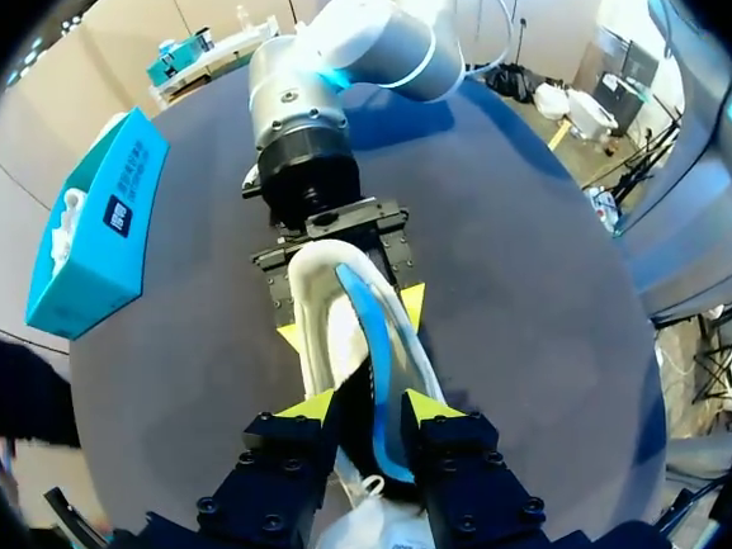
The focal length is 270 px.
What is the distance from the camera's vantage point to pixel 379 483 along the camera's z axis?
0.117 m

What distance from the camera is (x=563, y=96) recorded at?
1.279 meters

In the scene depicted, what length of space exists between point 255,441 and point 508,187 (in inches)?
13.45

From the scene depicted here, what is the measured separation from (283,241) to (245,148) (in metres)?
0.254

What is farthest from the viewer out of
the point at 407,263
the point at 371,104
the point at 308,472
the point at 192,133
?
the point at 192,133

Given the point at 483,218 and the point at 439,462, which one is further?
the point at 483,218

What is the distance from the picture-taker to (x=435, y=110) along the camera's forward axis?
1.147 feet

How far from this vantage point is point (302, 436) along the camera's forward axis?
7.3 centimetres

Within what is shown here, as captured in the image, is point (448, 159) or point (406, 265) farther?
point (448, 159)

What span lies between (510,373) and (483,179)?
0.224 m

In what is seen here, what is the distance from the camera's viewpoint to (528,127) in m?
0.327

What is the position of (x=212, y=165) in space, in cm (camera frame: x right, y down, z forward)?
(-25.1, -18.2, 36.2)

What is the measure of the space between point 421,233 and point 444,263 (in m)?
0.039

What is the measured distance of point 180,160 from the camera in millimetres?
391

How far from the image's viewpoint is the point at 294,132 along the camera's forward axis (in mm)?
150

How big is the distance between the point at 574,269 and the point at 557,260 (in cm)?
2.5

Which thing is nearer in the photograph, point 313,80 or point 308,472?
point 308,472

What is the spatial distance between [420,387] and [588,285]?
0.240 meters

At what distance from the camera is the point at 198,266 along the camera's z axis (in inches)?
11.39

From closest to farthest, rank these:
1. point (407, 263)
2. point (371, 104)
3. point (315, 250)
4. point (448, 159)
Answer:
point (315, 250)
point (407, 263)
point (448, 159)
point (371, 104)

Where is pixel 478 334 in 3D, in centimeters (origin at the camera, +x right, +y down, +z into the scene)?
(10.3, 5.4, 22.6)

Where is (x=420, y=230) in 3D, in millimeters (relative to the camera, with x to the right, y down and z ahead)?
(56, -46, 273)

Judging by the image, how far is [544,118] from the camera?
1413 mm
